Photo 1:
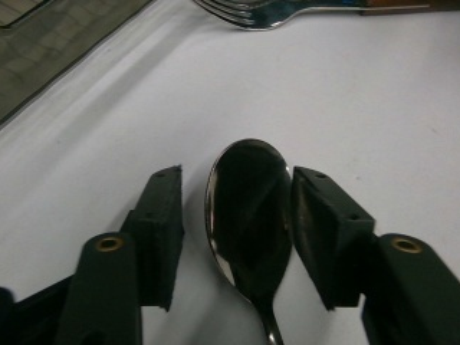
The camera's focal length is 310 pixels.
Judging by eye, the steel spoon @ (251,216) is 8.7 cm from the camera.
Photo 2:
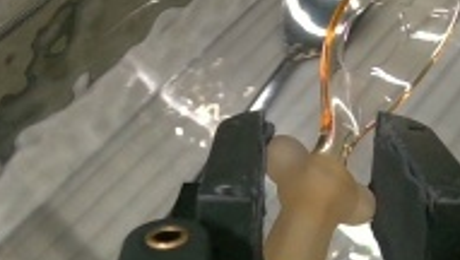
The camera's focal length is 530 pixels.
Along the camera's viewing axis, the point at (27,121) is 19.3 cm out.
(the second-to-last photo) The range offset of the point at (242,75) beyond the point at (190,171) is 2.6 cm.
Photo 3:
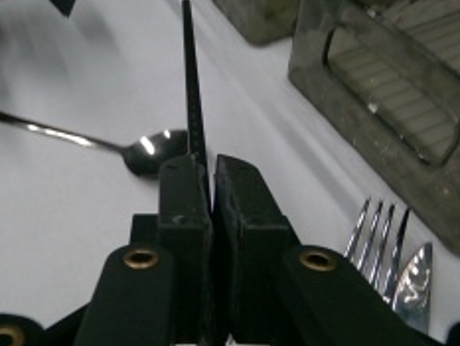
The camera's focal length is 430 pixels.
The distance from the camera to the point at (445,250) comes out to 21.8 cm.
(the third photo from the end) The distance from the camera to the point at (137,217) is 7.1 cm.
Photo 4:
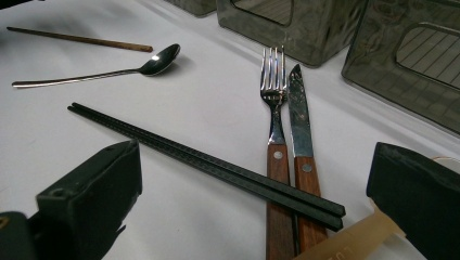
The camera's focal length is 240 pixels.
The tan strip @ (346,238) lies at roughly 10.8 cm from the camera.
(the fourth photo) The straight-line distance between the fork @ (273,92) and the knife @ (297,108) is 2.8 cm.
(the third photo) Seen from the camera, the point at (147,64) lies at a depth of 29.5 cm.
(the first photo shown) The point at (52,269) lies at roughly 9.8 cm from the camera.
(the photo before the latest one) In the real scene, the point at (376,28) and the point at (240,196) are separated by 15.1 cm, point to point.
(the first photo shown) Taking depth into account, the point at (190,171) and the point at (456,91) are 13.9 cm apart.
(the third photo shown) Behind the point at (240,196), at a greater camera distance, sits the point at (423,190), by 13.2 cm.
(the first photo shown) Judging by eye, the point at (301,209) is 8.6 cm from the camera.
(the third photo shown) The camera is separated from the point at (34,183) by 23.1 cm.
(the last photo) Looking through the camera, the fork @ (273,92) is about 20.3 cm away.
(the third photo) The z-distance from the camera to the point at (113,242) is 21.2 cm.
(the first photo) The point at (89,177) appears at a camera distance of 11.4 cm.
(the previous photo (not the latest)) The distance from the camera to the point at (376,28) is 20.2 cm.
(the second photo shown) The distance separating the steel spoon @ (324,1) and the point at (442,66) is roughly 5.7 cm.
